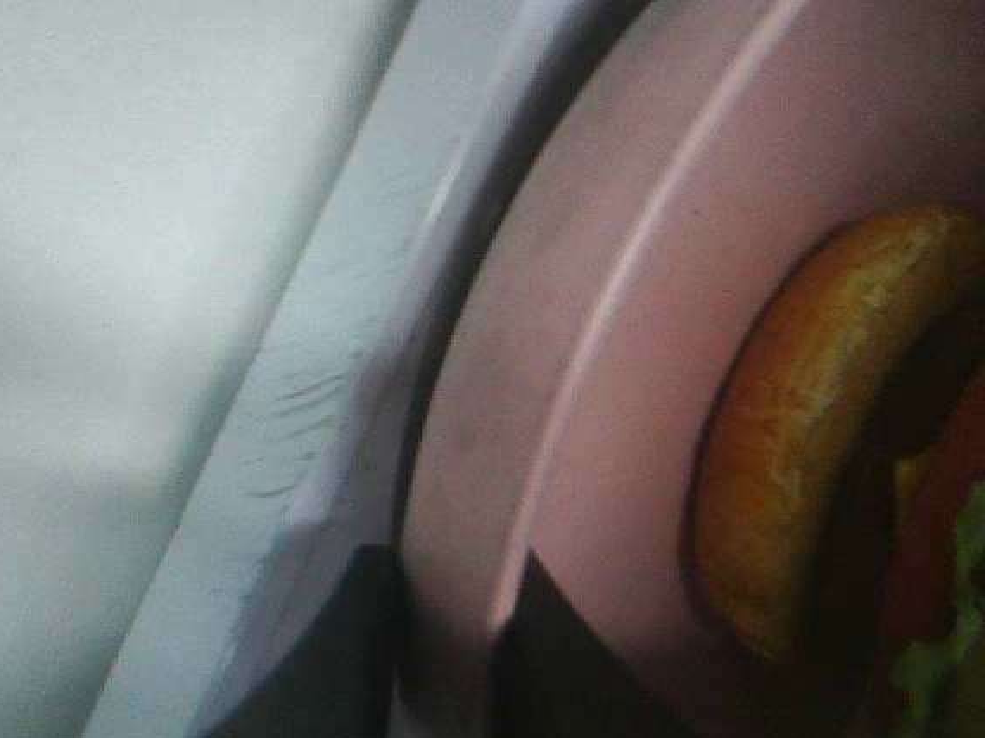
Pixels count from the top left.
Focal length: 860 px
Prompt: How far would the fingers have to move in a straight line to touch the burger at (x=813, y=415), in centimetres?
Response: 9.2 cm.

